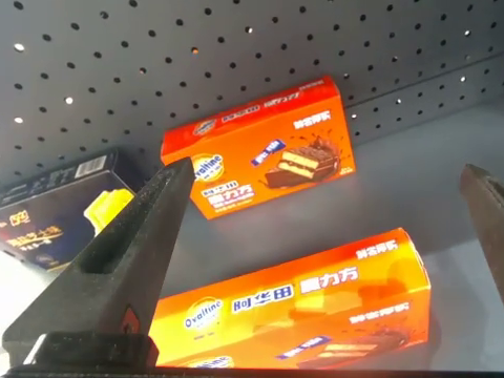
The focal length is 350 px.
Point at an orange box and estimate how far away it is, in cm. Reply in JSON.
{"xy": [268, 148], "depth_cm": 33.6}
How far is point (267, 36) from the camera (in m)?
0.302
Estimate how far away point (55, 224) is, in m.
0.346
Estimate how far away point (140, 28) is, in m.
0.278
